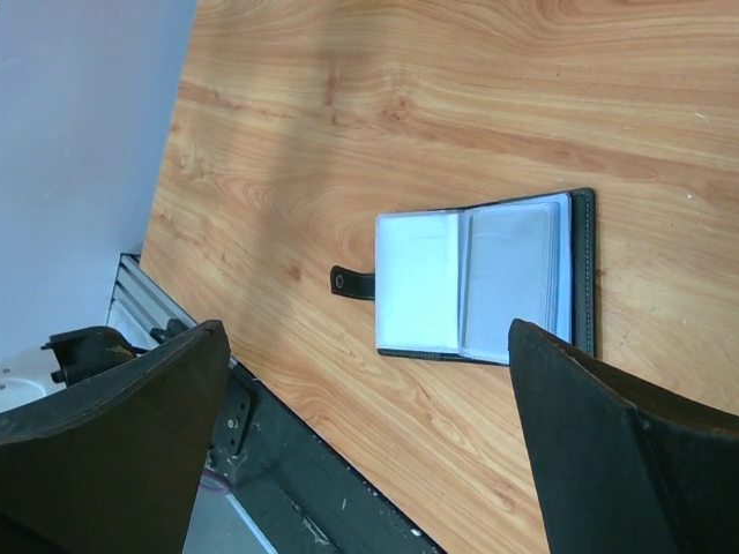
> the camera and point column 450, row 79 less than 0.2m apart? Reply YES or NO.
NO
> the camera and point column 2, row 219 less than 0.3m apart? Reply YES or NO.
NO
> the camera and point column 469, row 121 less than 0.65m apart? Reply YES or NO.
YES
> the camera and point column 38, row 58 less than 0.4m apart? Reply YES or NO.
NO
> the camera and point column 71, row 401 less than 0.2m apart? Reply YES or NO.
YES
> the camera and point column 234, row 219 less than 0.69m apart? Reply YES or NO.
YES
